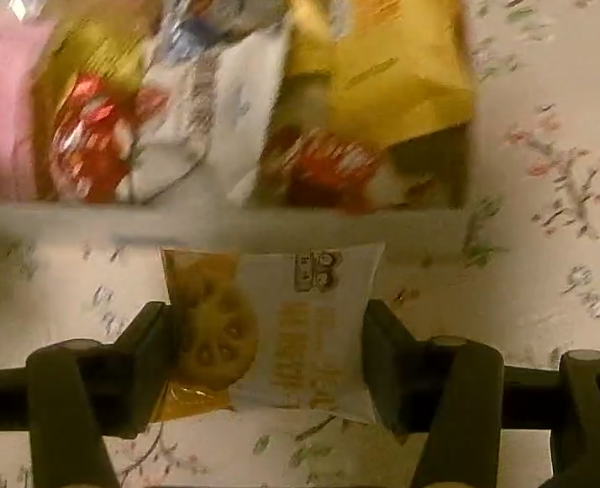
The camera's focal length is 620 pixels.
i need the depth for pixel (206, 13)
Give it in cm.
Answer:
22.1 cm.
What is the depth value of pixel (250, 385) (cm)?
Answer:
13.0 cm.
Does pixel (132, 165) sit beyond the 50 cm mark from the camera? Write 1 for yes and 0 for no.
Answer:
0
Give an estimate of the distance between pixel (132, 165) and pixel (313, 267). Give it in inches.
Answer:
5.5 in.
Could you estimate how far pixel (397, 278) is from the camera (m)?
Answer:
0.242 m.
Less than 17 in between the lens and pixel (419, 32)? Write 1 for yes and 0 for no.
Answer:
1
